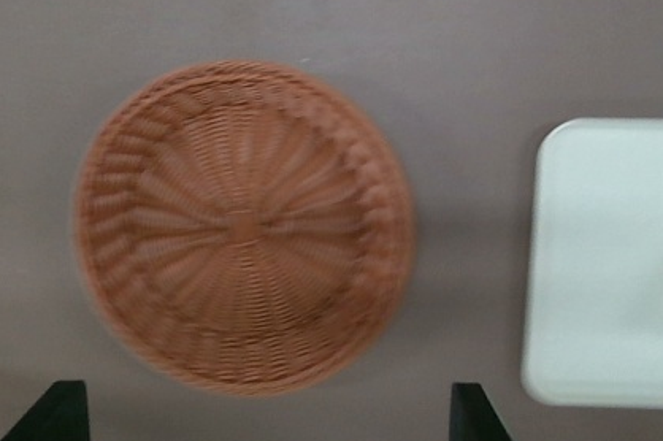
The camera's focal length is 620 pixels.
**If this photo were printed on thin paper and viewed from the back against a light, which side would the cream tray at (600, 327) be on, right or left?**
left

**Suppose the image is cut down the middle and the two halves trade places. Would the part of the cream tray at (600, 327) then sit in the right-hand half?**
no

